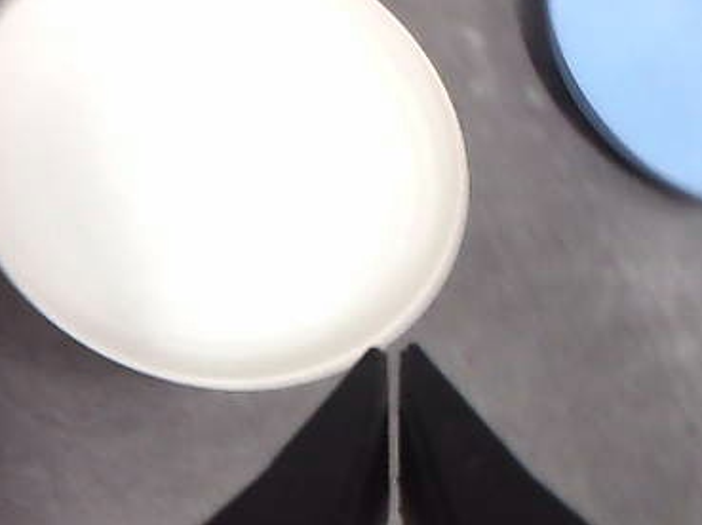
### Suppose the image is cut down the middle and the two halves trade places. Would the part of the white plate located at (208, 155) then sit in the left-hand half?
no

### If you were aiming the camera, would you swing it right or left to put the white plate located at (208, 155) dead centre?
left

